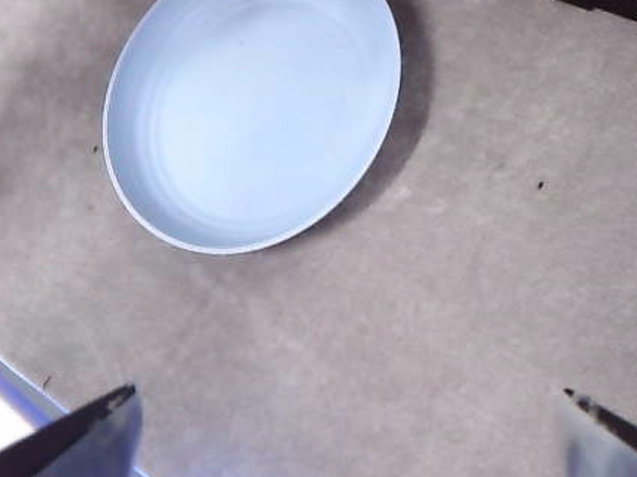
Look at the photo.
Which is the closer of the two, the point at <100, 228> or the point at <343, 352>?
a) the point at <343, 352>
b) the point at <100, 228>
a
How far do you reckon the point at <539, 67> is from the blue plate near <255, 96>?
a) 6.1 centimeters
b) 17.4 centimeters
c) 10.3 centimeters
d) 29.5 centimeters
b
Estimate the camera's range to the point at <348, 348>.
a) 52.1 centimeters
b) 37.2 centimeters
b
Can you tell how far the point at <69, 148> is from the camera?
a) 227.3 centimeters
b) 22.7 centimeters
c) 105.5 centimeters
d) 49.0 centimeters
d
